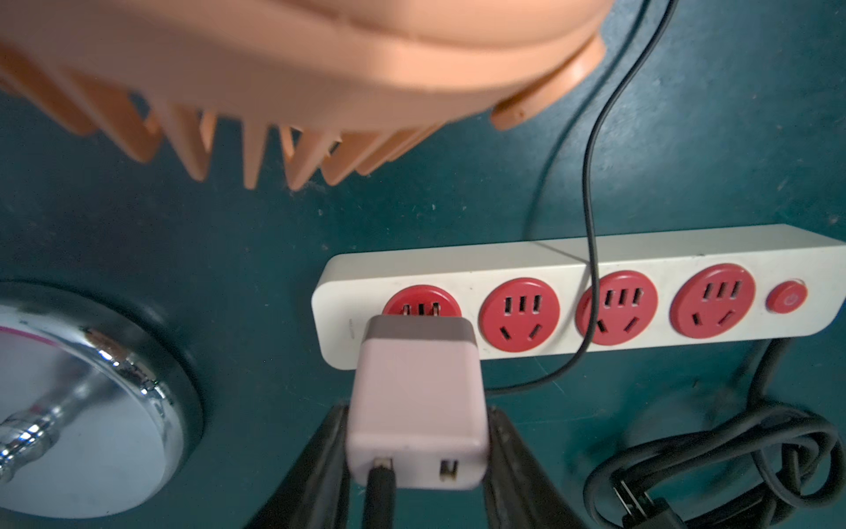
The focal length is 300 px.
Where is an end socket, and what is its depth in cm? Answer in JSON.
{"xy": [421, 298], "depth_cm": 12.8}
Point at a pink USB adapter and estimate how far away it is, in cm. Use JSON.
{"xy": [417, 393], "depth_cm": 8.6}
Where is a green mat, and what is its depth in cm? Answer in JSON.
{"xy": [229, 229], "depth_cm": 14.3}
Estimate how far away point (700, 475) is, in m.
0.233
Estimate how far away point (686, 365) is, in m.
0.190
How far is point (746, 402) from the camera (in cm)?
20.6
